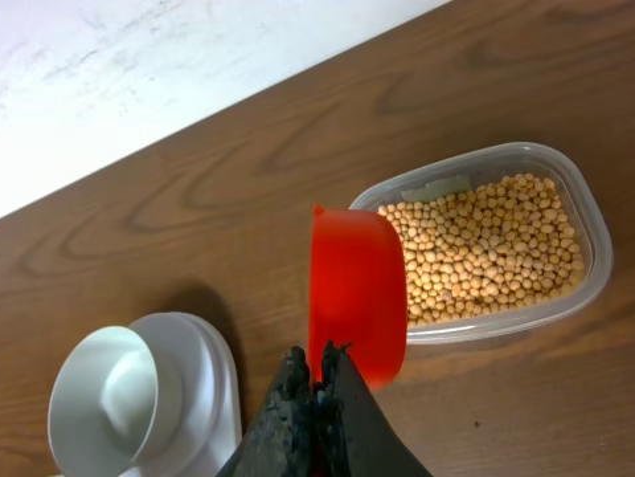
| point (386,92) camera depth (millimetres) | 436 |
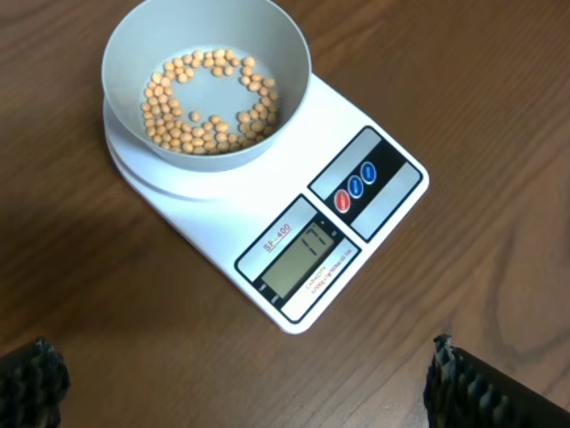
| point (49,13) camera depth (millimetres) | 343 |
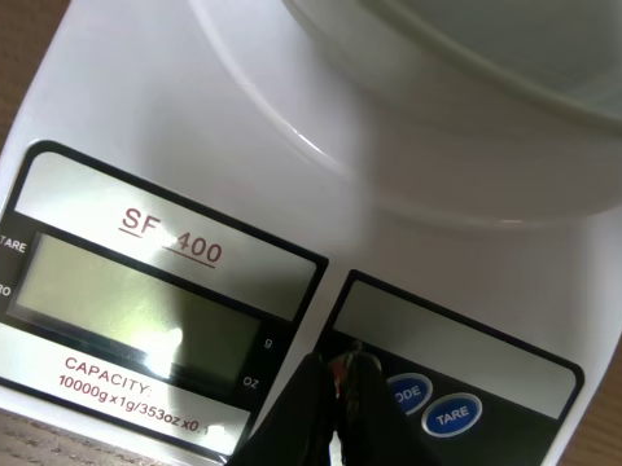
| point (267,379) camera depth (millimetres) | 101 |
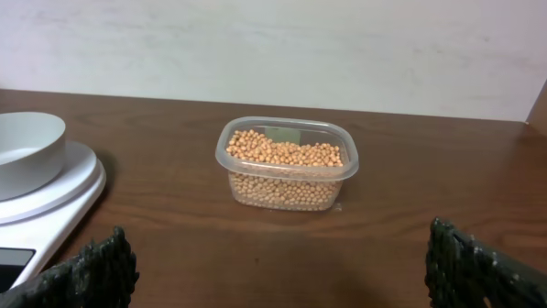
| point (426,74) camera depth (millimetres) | 586 |
